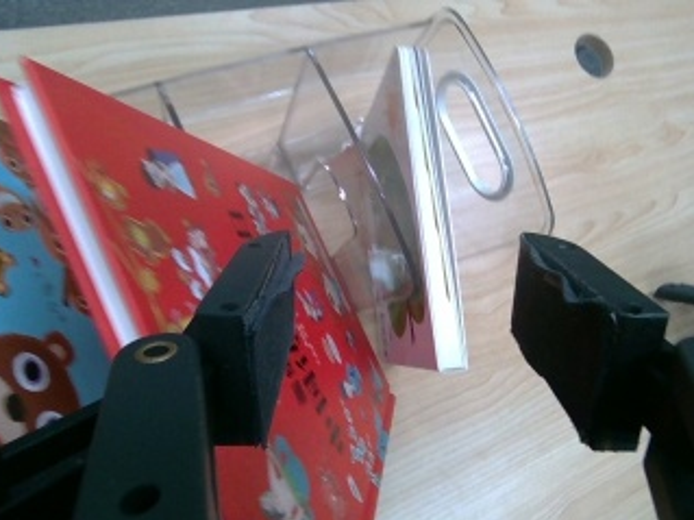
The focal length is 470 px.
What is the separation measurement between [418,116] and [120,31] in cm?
25.1

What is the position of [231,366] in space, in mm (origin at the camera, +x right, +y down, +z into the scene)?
(-18, 17, 75)

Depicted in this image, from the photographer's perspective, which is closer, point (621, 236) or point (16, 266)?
point (16, 266)

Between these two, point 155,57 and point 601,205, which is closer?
point 155,57

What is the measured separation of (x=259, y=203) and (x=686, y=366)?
20.7cm

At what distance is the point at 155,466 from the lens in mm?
51

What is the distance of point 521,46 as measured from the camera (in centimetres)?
45.6

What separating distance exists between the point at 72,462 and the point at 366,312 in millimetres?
301

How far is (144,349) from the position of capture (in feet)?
0.236

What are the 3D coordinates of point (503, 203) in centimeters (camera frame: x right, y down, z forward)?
(9.3, -3.4, 27.9)

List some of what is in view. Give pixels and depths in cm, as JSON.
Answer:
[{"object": "leaning red picture book", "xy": [155, 238], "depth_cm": 13.1}]

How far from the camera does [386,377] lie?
0.359 meters

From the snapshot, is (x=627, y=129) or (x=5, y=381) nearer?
(x=5, y=381)

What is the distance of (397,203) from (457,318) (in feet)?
0.262

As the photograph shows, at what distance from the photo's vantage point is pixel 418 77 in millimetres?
258

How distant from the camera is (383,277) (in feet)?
0.925

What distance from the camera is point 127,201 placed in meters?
0.126

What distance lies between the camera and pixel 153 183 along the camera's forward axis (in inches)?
5.67
